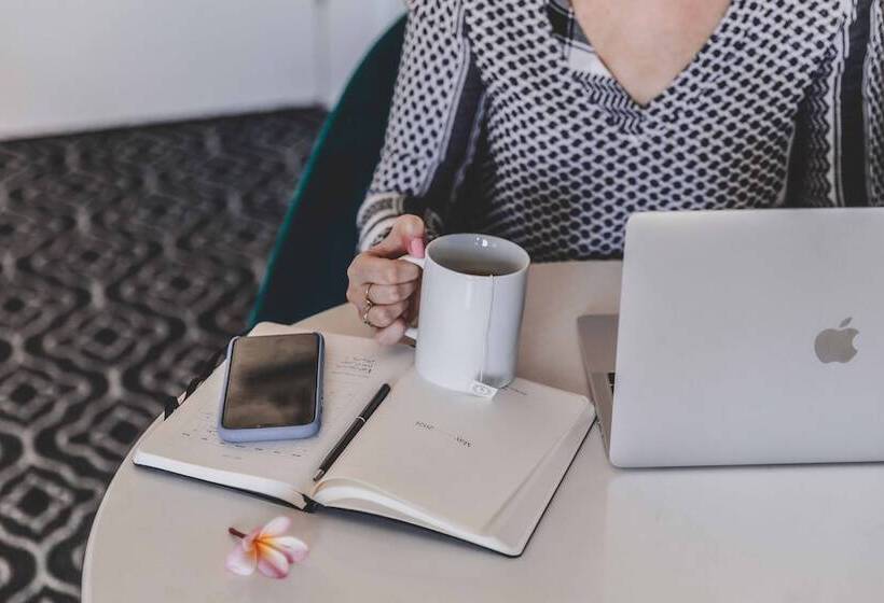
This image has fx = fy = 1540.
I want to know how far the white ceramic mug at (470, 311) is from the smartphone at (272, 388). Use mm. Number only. 169
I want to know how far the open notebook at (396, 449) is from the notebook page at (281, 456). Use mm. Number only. 86
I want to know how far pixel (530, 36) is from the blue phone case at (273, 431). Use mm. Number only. 571
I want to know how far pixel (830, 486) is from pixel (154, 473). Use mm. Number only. 514
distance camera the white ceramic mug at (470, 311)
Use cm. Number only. 118.6
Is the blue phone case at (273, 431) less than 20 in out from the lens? no
